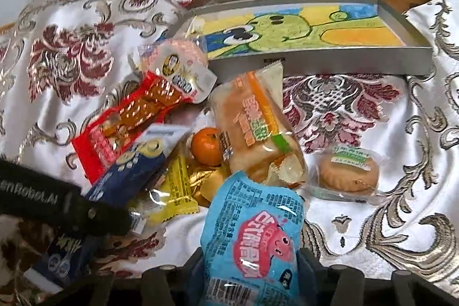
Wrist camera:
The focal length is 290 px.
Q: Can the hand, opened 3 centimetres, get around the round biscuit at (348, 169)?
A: no
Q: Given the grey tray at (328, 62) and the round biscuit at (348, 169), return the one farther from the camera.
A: the grey tray
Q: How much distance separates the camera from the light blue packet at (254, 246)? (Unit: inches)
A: 5.0 inches
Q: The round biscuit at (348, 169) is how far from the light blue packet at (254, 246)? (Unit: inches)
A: 4.5 inches
